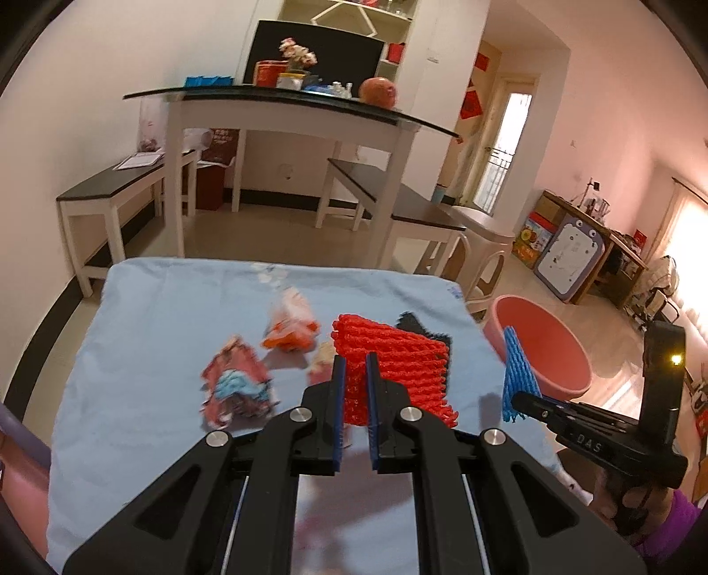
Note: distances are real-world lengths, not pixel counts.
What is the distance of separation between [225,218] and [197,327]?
148.3 centimetres

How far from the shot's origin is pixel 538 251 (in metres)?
2.110

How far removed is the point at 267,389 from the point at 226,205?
69.87 inches

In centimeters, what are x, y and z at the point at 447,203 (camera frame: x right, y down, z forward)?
(117.7, -111.6, 321.6)

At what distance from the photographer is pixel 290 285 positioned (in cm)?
35.0

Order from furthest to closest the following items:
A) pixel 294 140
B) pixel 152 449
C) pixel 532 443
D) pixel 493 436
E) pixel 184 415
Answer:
pixel 294 140
pixel 532 443
pixel 184 415
pixel 152 449
pixel 493 436

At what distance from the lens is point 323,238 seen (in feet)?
5.176

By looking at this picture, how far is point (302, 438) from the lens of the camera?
2.74 inches

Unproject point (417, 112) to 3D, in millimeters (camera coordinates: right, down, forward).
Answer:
(428, -1233, 1548)

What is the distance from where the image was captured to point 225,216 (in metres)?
1.515

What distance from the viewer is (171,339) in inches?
9.20

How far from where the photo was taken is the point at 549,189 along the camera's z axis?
81.65 inches

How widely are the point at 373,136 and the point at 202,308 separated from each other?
564 mm

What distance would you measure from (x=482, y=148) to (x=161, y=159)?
3306 millimetres

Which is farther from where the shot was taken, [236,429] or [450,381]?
[450,381]

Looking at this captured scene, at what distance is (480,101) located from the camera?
2.484m

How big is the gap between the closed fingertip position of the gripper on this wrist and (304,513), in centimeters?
13.5

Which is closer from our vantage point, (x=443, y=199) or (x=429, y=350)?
(x=429, y=350)

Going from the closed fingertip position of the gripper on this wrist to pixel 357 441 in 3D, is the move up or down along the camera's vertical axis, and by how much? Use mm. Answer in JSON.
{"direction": "down", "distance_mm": 95}

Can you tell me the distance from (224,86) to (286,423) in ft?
1.803

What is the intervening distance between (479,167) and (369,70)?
7.665 feet

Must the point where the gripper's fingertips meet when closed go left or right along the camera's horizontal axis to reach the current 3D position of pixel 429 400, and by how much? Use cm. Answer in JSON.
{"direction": "right", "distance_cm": 4.5}

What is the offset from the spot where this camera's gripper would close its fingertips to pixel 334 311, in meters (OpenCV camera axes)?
(-0.025, -0.010, 0.210)

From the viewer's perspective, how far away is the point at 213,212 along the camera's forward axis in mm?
1529

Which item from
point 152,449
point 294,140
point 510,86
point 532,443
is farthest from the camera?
point 510,86

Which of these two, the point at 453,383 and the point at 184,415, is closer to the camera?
the point at 184,415

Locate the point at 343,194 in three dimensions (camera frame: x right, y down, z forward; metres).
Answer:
(-0.080, -0.680, 1.842)
